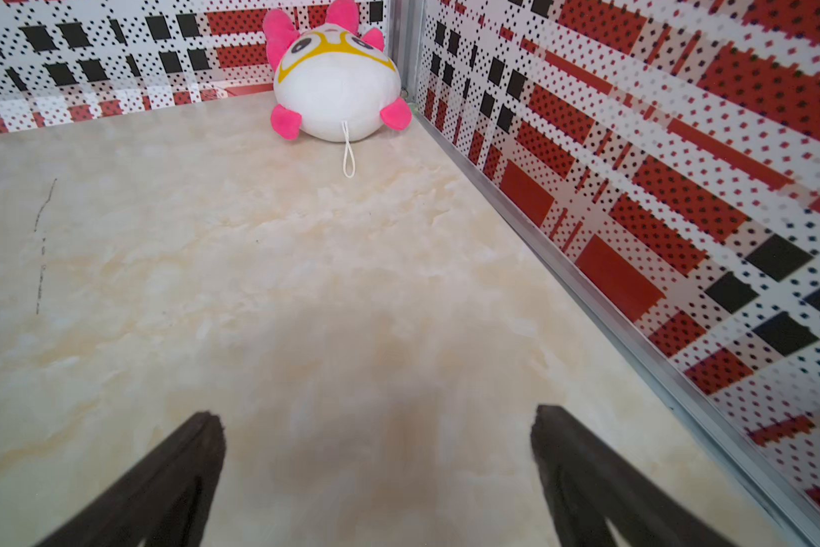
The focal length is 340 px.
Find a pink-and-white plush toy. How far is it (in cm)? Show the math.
Pixel: (336, 75)
Edges: (324, 23), (345, 142)
Size in pixels = sqrt((345 - 324)^2 + (142 - 23)^2) = 121 px
Real size: about 11.5 cm
Distance = focal length * real size / size in pixels = 340 * 11.5 / 121 = 32.3 cm
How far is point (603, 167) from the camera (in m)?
0.27
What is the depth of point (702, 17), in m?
0.20
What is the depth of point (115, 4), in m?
0.35
